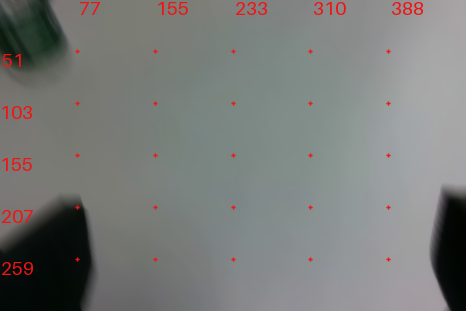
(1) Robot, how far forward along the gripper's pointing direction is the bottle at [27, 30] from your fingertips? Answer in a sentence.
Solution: The axial distance from the jaws to the bottle at [27, 30] is 9.7 inches.
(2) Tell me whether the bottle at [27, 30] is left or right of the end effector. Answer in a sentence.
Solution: To center on the bottle at [27, 30], the arm must translate left.
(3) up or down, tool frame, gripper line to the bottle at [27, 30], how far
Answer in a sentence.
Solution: On the wrist cam picture, the bottle at [27, 30] is away from where the fingers aim, vertically, by 0.2 inches up.
